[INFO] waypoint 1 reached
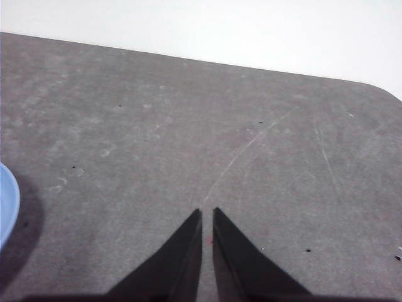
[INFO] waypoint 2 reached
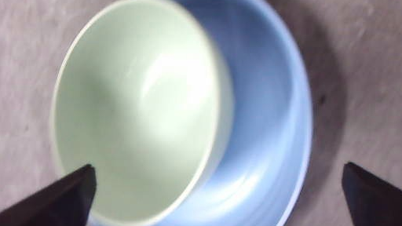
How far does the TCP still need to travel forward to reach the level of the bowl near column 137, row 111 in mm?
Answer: Approx. 153 mm.
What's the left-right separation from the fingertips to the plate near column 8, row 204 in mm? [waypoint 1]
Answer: I'd say 164 mm left.
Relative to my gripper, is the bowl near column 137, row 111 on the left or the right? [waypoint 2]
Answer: Left, I think.
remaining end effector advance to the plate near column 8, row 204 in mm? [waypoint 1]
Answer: Roughly 98 mm ahead of the tips.
